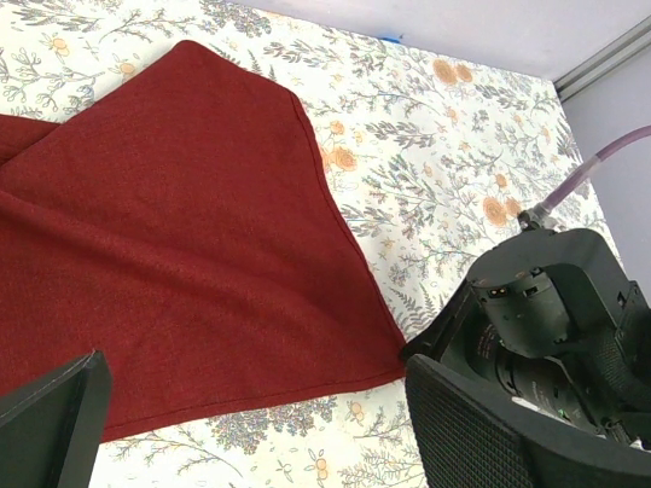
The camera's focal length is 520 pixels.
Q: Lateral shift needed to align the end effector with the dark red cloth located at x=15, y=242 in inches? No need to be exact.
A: Left 7 inches.
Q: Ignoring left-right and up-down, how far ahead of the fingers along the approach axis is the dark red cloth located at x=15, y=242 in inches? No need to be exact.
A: 7 inches.
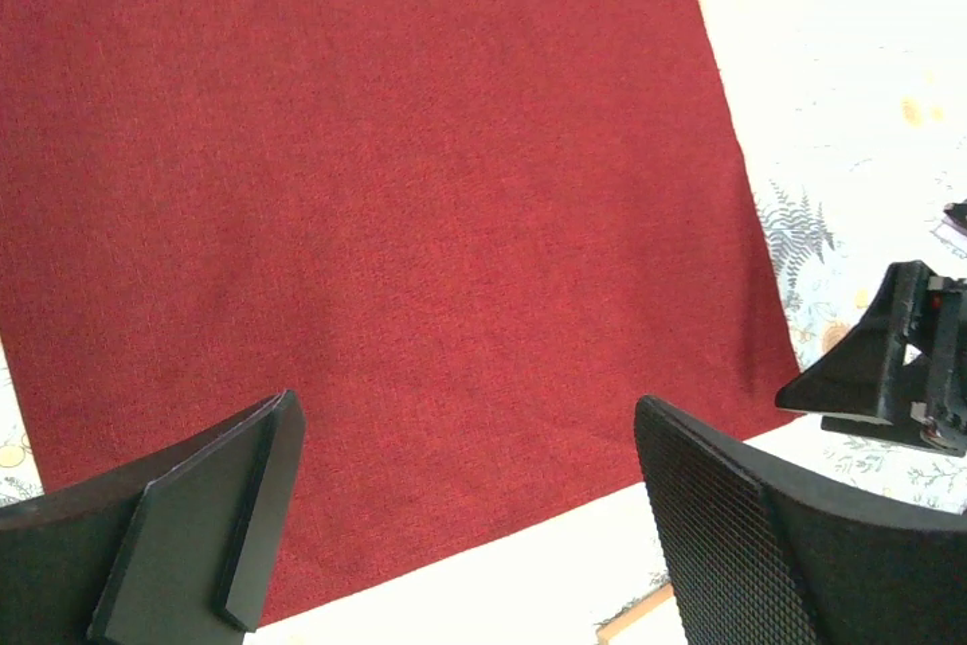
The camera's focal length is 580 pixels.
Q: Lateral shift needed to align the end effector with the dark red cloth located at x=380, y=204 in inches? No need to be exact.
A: Left 2 inches.
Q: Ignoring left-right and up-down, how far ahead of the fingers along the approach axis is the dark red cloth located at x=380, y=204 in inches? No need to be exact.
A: 8 inches.
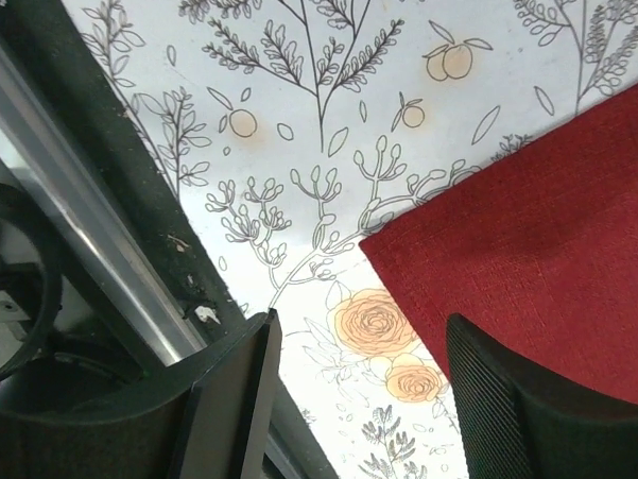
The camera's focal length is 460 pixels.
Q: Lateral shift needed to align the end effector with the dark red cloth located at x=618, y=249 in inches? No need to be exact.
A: Right 4 inches.
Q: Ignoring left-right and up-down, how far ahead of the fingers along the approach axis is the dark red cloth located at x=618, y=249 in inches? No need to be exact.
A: 1 inch.
